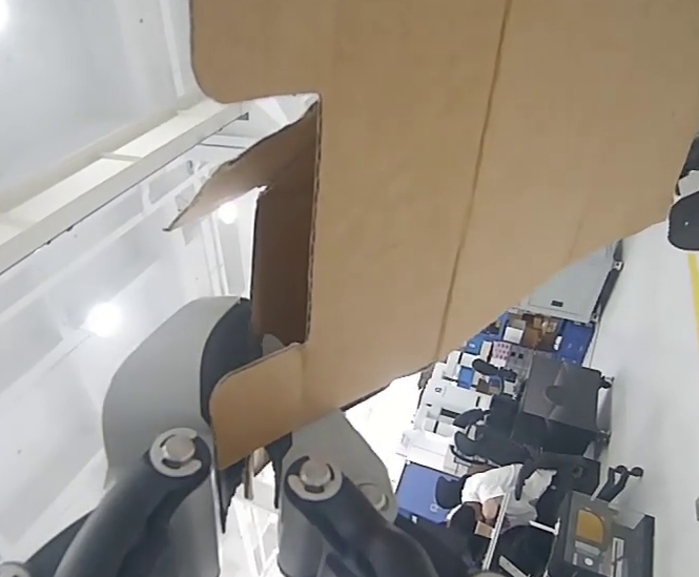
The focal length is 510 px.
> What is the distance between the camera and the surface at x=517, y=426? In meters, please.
Approx. 4.436 meters.
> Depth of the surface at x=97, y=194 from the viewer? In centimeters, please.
Approx. 648.8 centimeters.
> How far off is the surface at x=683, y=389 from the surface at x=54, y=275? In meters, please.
Approx. 7.961 meters.
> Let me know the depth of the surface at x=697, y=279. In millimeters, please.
Approx. 3354 millimeters.
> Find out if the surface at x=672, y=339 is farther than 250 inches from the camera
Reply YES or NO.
NO.
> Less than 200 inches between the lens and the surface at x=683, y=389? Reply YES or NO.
YES.
